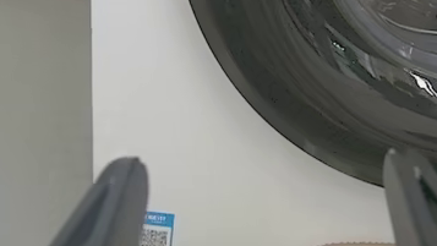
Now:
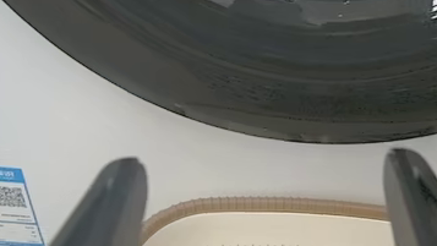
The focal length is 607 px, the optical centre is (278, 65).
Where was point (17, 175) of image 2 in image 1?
[168, 220]
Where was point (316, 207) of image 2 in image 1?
out of view
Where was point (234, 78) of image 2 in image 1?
[396, 145]
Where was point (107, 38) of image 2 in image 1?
[303, 109]
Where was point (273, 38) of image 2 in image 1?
[433, 115]
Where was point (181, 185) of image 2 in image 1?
[307, 232]
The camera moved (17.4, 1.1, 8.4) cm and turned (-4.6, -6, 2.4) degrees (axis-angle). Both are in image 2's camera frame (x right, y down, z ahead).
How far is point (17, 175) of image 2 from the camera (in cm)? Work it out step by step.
Same point in image 1: (168, 220)
Lens distortion: small
With the camera's turn undone = (168, 220) rotated by (4.6, 6, -2.4) degrees = (239, 170)
Parallax in x = 239 - 17 = 222 px
Pixels from centre = 239 - 278 = -39 px
Depth = (focal length × move right - pixels from centre × move ahead) / parallax = (607 × 17.4 - (-39) × 8.4) / 222 = (10561.8 - (-327.6)) / 222 = 10889.4 / 222 = 49.1 cm
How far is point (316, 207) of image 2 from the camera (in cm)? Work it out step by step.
Same point in image 1: out of view, so can't triangulate
Depth ≈ 48.4 cm
